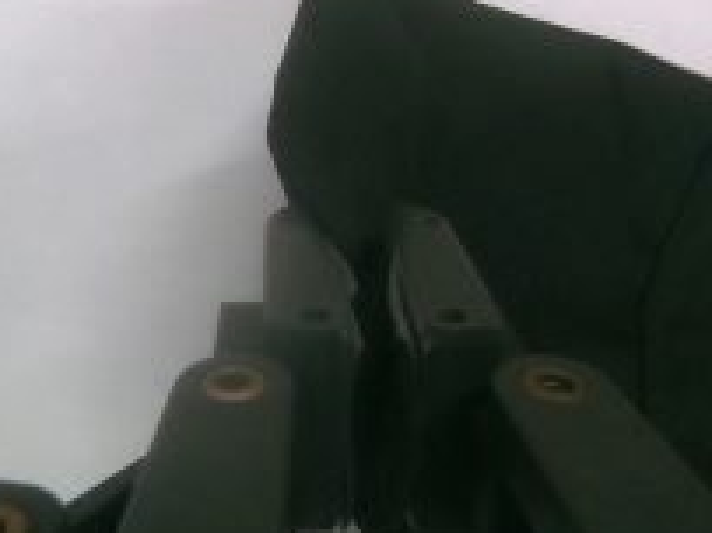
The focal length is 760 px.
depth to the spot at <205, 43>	19 centimeters
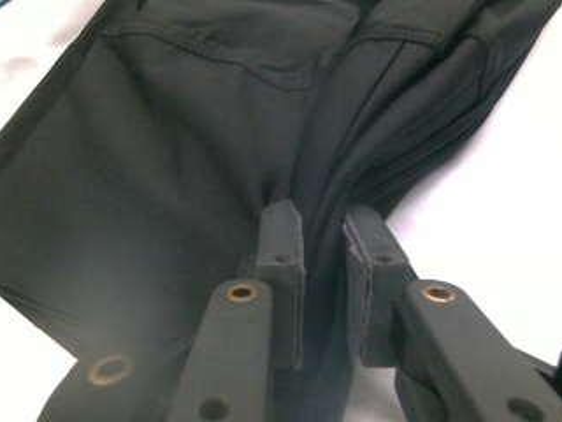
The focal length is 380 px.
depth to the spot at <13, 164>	18 centimeters
